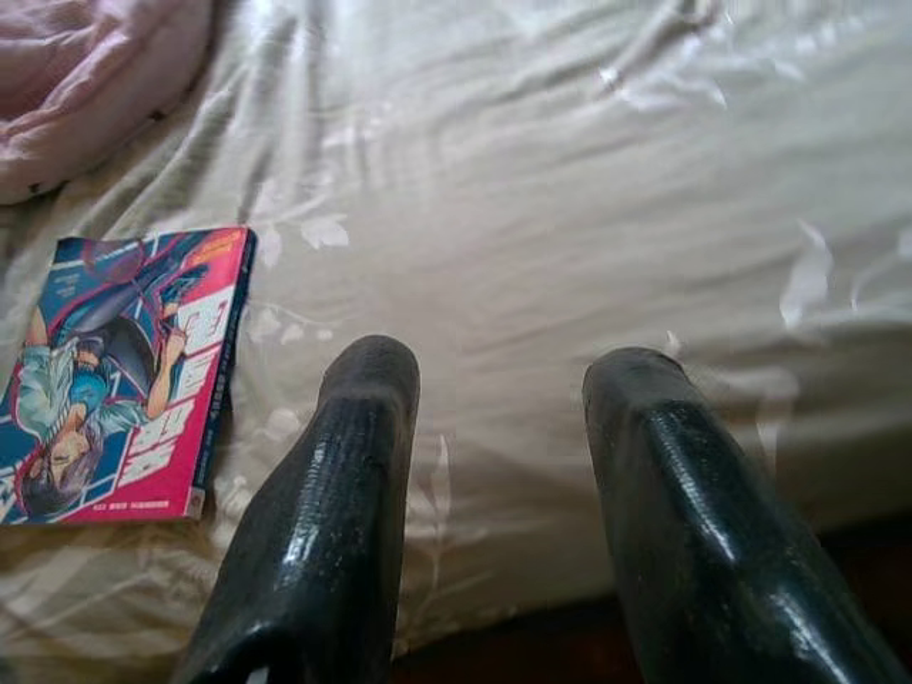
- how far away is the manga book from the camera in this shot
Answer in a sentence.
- The manga book has a depth from the camera of 37.3 cm.
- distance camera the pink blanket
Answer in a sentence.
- The distance from the camera to the pink blanket is 48.0 cm.
